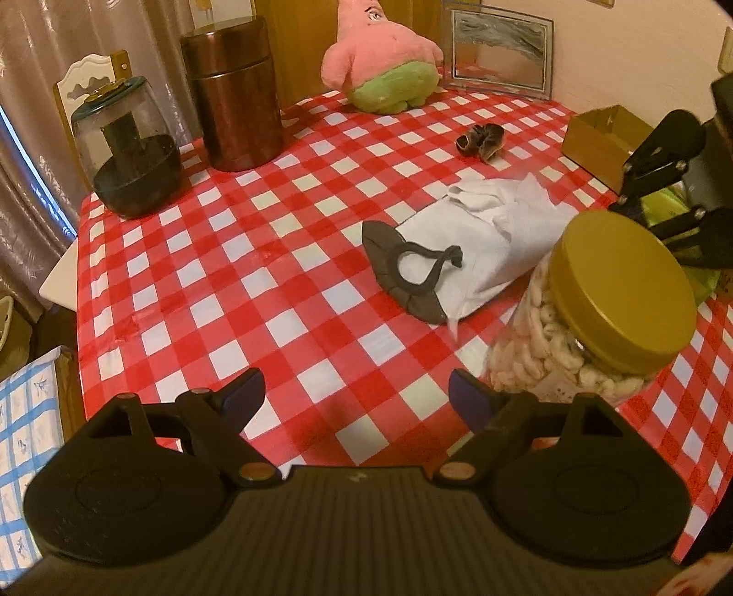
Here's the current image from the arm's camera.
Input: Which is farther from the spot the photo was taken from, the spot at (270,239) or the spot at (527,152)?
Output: the spot at (527,152)
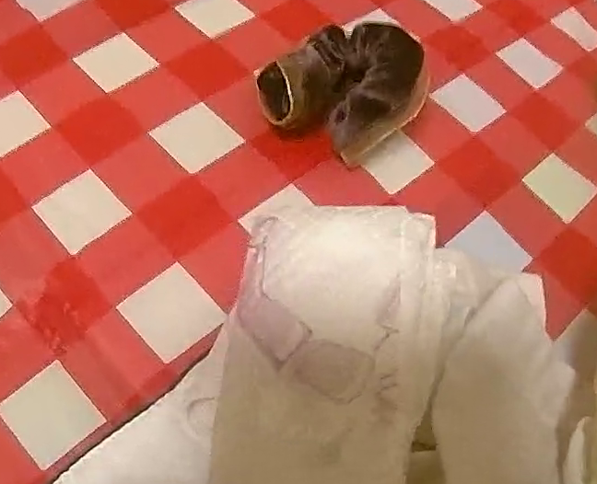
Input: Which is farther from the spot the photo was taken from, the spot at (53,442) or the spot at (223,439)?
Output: the spot at (53,442)
